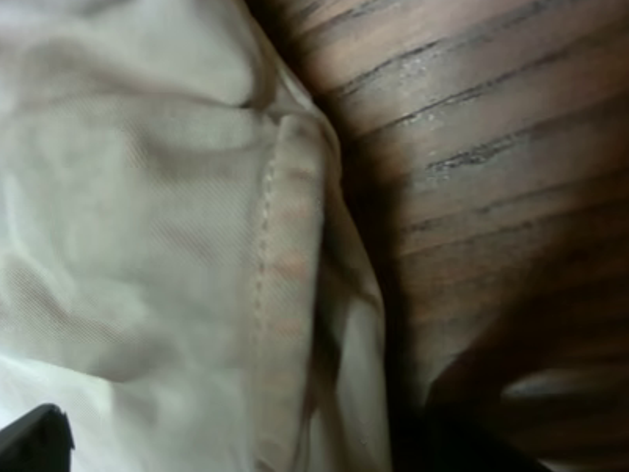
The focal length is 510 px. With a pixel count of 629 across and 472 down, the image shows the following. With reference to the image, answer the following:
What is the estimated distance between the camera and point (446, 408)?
0.101m

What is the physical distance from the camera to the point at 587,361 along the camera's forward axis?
0.090 m

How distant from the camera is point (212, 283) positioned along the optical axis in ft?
0.325

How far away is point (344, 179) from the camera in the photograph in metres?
0.094

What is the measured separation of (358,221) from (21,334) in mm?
95

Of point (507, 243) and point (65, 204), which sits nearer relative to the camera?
point (507, 243)

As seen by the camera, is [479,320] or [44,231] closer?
[479,320]

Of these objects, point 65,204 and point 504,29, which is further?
point 65,204

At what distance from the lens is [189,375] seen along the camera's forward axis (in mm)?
110

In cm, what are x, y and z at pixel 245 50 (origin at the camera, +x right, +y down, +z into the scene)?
(-1.2, -3.2, 8.7)

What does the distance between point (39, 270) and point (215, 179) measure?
0.197 ft

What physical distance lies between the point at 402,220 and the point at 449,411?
0.035 metres

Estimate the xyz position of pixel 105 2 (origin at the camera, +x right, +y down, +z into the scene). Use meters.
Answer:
(-0.040, -0.045, 0.094)

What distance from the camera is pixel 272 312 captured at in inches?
3.68

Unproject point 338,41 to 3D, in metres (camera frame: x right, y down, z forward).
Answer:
(0.004, -0.032, 0.087)

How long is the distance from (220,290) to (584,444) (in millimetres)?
70

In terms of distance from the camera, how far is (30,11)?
101 mm

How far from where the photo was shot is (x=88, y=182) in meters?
0.105

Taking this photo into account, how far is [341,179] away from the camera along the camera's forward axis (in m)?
0.093

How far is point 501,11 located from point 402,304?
50 millimetres

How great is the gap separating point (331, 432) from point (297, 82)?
0.064m
